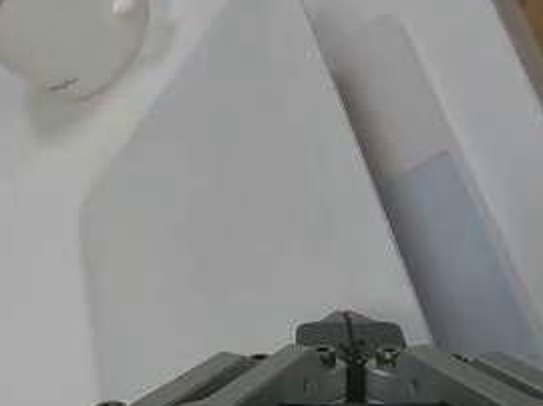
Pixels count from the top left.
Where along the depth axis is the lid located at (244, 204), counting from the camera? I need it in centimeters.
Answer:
~35.6 centimeters
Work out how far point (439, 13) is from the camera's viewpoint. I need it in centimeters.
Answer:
~36.8 centimeters
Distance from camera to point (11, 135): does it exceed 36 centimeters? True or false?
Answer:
true
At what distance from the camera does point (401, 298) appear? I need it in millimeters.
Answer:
~283 millimeters
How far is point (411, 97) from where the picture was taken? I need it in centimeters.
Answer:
~36.2 centimeters
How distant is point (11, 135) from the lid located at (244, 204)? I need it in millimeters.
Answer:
~255 millimeters
